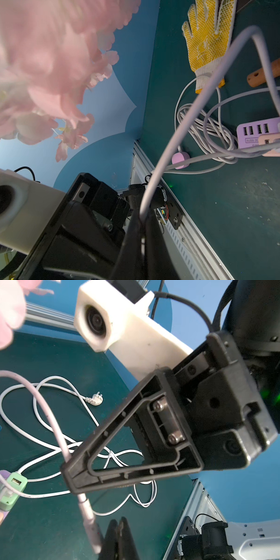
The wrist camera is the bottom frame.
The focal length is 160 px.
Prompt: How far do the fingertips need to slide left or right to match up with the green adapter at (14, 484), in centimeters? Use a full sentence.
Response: The TCP must translate sideways to align with the green adapter at (14, 484), by 15.0 centimeters left.

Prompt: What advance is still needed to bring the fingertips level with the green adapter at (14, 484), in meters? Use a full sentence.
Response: To be level with the green adapter at (14, 484), the gripper must still advance 0.109 meters.

